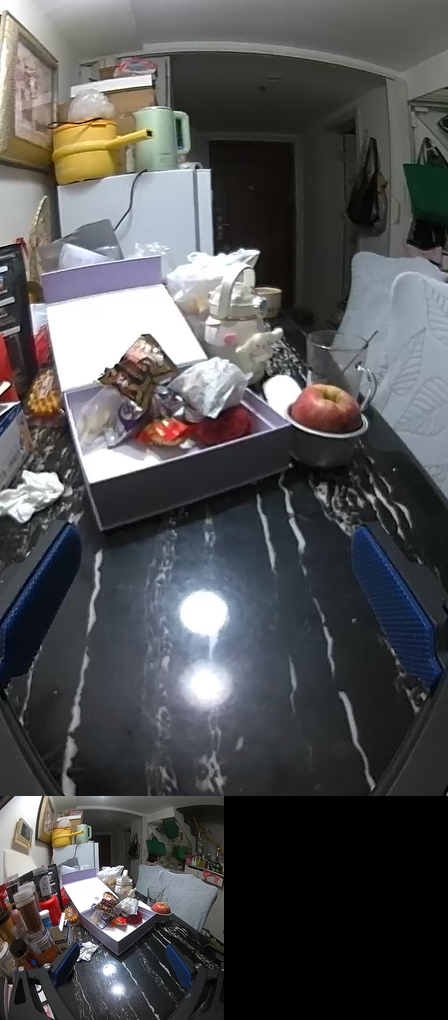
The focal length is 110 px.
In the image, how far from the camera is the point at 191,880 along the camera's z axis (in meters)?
0.54

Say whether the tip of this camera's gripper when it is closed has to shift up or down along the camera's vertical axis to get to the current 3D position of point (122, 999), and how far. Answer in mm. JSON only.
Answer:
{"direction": "down", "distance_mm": 168}

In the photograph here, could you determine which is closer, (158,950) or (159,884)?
(158,950)

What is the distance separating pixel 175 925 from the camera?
40.6 cm

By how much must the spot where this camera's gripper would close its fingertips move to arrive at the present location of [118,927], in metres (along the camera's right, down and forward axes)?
(0.012, 0.040, 0.290)

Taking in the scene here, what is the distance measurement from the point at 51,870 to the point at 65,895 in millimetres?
155

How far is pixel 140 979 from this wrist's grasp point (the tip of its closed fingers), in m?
0.18

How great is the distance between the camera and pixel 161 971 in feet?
0.76

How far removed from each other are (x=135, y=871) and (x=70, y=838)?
1.84 meters

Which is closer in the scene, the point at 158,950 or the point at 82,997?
the point at 82,997

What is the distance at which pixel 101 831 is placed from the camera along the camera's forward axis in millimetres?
3047

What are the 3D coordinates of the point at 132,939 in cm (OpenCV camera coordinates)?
(6.6, 9.9, 32.5)

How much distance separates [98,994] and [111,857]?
4156mm

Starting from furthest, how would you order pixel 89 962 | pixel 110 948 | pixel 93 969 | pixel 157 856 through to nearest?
pixel 157 856 → pixel 110 948 → pixel 89 962 → pixel 93 969

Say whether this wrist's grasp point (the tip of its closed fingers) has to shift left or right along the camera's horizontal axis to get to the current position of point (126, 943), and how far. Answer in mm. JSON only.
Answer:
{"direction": "right", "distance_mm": 32}

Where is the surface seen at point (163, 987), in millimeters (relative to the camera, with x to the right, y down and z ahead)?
(122, 199, 183)

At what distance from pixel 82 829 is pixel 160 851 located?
61.58 inches

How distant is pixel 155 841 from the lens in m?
1.67

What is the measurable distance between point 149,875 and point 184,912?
1.948ft

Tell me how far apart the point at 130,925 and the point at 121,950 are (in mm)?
143

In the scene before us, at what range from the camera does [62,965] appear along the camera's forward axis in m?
0.07

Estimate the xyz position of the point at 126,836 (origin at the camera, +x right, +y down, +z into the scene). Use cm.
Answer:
(40.5, -223.8, 271.9)

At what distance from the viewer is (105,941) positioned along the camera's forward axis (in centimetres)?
33.5

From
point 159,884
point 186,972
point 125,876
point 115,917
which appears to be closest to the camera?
point 186,972

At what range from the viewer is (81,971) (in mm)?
249

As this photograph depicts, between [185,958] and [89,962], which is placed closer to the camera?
[185,958]

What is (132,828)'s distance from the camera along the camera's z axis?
2.08 m
